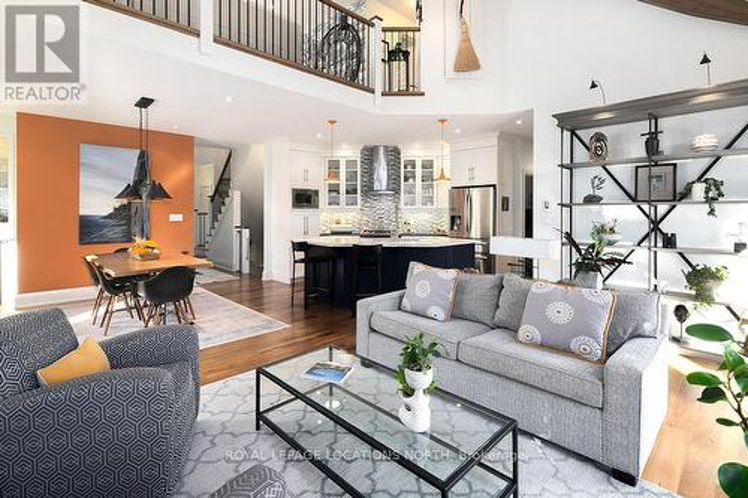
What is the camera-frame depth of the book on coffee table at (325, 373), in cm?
223.5
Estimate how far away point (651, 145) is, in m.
4.105
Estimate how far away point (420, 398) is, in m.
1.730
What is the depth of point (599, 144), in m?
4.520
